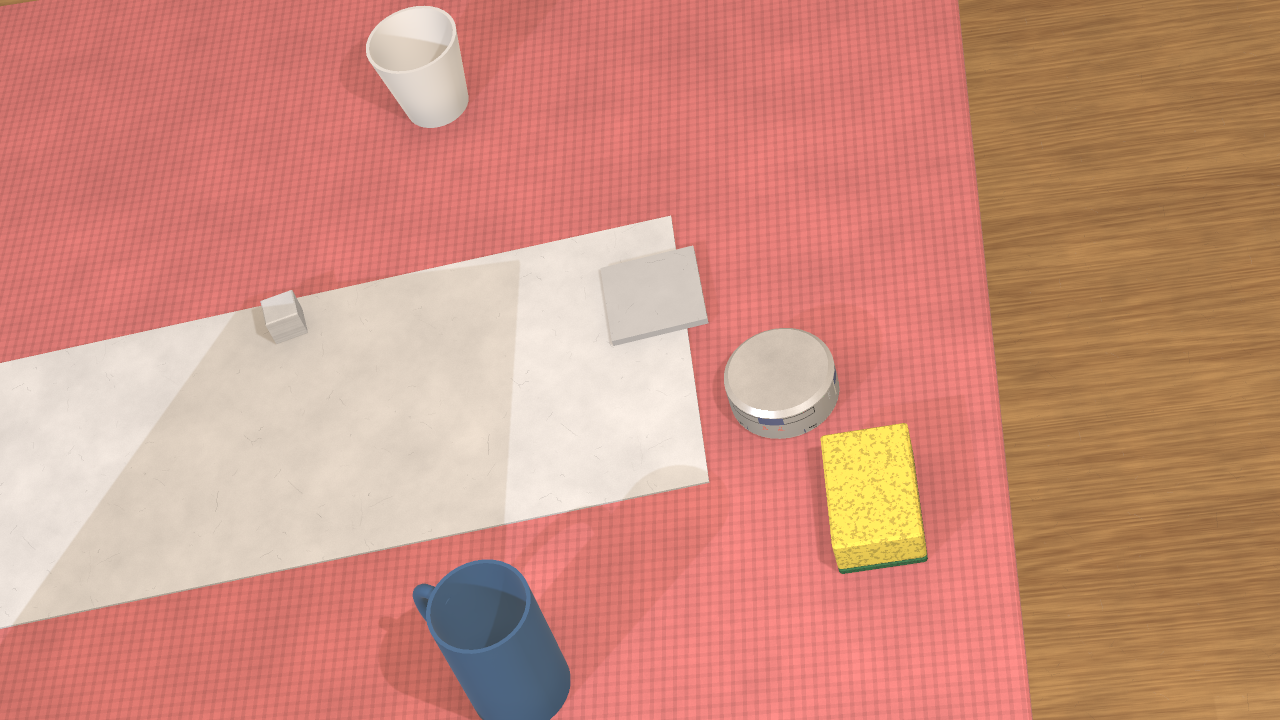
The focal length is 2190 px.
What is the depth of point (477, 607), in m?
1.556
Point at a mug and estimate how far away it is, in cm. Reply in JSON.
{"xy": [484, 619], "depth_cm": 157.0}
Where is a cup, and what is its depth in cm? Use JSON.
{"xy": [421, 64], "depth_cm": 196.3}
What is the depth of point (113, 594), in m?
1.712
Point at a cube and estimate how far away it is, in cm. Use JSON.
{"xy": [284, 317], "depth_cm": 181.0}
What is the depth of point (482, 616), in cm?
156.6
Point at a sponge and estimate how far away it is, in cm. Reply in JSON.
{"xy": [873, 499], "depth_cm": 157.1}
